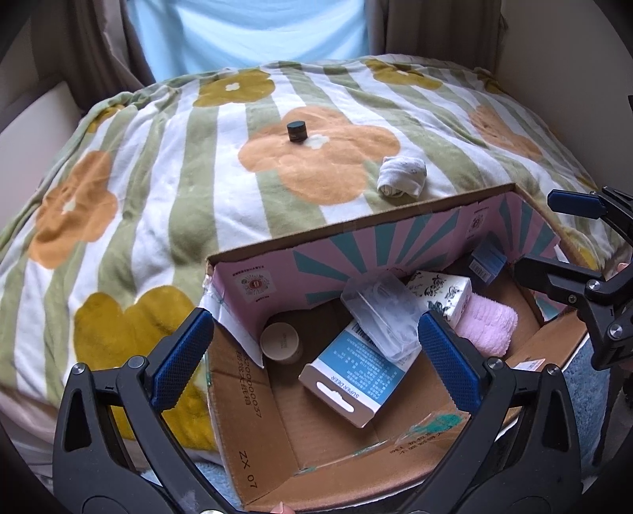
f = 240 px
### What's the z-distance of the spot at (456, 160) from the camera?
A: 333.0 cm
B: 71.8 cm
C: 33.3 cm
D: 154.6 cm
C: 33.3 cm

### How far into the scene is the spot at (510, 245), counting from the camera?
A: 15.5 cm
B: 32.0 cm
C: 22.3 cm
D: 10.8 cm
C: 22.3 cm

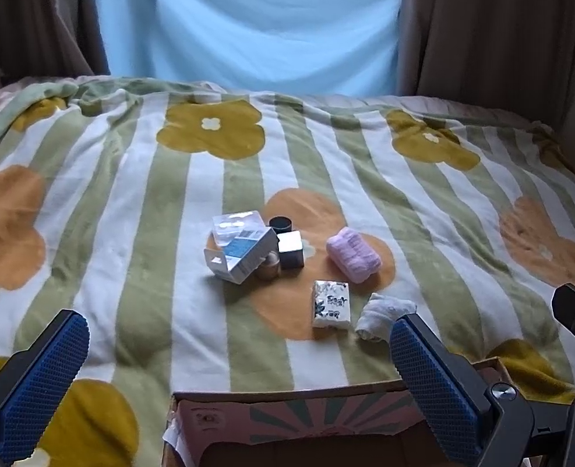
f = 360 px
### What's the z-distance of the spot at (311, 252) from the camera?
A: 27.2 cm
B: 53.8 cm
B: 53.8 cm

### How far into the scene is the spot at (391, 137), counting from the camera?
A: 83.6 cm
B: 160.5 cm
A: 83.6 cm

